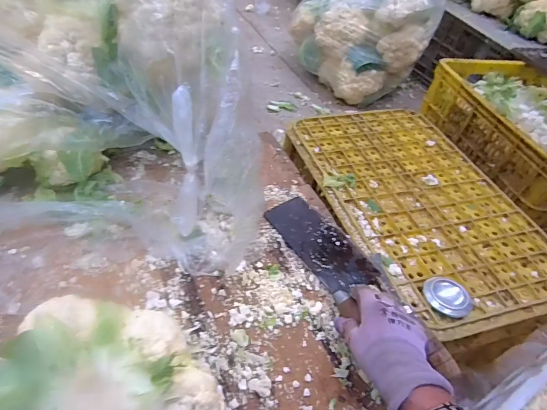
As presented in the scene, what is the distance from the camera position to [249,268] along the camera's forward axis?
1.705 ft

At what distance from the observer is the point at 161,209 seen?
0.549 metres

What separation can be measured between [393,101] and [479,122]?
0.594m

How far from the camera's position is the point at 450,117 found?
1160 mm

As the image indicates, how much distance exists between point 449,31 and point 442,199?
129.7 centimetres

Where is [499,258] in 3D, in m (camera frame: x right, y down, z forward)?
(0.360, 0.088, 0.632)

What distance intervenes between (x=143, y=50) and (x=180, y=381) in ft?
1.279

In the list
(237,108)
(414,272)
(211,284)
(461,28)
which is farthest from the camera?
(461,28)

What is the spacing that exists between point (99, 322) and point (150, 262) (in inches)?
7.44

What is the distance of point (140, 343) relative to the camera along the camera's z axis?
0.312 m

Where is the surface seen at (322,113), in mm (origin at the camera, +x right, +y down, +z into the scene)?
(177, -339, 1439)

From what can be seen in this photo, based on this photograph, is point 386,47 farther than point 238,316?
Yes

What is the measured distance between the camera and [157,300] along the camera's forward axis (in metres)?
0.464

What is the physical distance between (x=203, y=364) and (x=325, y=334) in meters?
0.157

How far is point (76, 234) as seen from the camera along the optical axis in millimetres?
504

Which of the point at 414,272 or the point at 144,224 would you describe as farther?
the point at 414,272

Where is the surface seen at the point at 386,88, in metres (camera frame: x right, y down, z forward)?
(0.445, -0.461, 1.550)

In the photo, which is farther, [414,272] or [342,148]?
[342,148]

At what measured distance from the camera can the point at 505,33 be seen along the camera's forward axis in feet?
4.916

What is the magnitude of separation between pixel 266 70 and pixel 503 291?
1322mm

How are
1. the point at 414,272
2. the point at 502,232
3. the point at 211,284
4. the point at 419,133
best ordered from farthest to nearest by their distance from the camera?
the point at 419,133
the point at 502,232
the point at 414,272
the point at 211,284

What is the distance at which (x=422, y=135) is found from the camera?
860 millimetres

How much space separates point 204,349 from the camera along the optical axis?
1.423 feet
